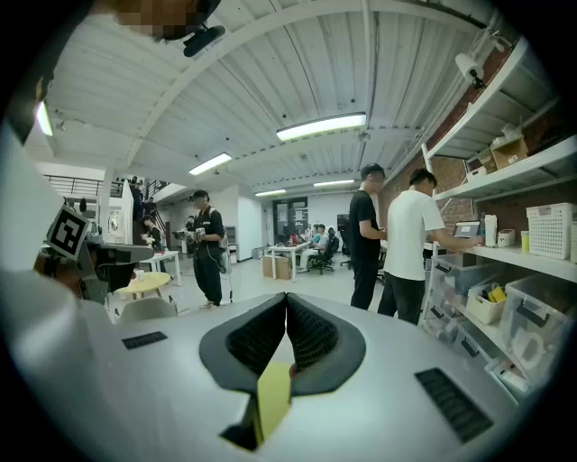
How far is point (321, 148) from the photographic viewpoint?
2.610 meters

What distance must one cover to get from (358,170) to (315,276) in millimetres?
3226

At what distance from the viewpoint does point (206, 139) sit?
2003 millimetres

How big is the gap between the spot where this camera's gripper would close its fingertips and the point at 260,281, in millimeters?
2979

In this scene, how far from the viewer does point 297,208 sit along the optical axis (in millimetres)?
5245

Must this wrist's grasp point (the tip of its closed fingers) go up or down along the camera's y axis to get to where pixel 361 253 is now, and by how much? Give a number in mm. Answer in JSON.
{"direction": "down", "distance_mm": 161}

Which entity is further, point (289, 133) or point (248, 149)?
point (248, 149)

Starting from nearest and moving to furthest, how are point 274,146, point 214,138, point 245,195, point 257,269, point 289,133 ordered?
point 289,133, point 214,138, point 274,146, point 257,269, point 245,195

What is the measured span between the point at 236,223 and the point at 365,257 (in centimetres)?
417.6

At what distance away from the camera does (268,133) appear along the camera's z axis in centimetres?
208.7

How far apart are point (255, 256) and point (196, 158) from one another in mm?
3650

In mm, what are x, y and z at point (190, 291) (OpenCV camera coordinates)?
(-1819, 1156, 2075)

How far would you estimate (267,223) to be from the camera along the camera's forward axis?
5.551 metres

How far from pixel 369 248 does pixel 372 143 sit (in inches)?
96.96

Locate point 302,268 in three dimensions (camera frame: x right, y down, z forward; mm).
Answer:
(350, 1021, 3406)

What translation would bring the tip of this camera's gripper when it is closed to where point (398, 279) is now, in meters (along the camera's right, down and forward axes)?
(0.775, 0.300, 0.659)

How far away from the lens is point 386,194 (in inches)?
148.34

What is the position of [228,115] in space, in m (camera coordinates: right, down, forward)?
(-0.881, -1.663, 1.551)

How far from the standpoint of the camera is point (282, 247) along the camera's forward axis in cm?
290.2

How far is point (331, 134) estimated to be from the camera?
6.946ft

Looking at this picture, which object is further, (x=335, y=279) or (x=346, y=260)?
(x=346, y=260)

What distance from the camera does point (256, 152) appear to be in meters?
2.677

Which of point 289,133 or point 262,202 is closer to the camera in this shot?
point 289,133

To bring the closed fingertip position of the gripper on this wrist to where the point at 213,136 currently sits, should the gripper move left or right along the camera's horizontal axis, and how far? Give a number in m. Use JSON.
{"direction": "left", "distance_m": 1.338}

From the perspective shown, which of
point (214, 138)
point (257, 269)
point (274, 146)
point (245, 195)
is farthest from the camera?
point (245, 195)

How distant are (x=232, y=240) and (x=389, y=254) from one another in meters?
4.453

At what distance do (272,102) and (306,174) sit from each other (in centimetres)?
275.6
